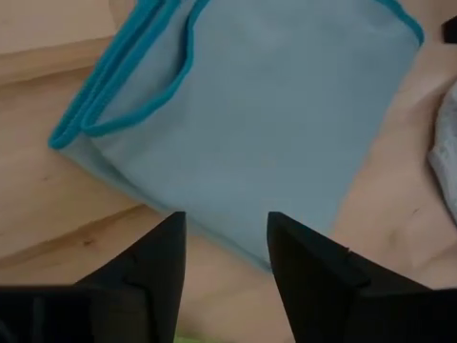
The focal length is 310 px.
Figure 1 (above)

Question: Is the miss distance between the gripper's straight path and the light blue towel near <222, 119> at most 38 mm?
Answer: Yes.

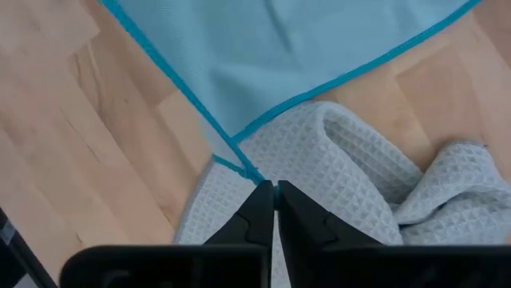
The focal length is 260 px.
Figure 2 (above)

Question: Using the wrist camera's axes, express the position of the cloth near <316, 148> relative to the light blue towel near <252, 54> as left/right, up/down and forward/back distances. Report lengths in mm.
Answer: right by 43, down by 75, back by 35

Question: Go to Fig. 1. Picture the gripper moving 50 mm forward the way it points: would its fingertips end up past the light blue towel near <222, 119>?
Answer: No.

